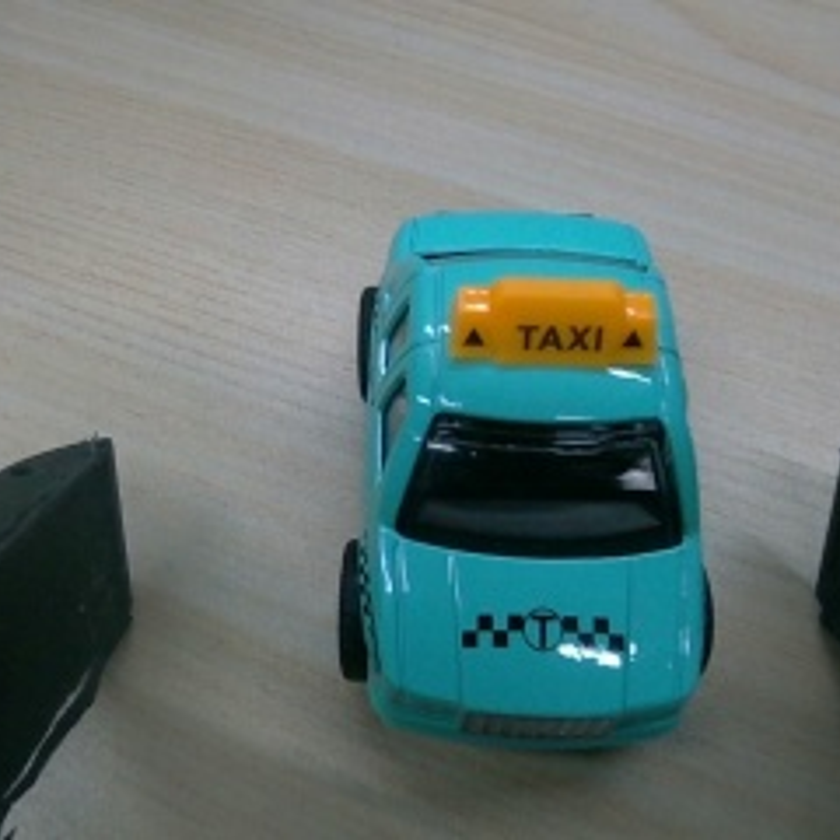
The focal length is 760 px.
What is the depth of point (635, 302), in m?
0.073
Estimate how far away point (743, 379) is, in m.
0.115
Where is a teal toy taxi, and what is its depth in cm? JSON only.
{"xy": [526, 621], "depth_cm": 7.4}
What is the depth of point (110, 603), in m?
0.080
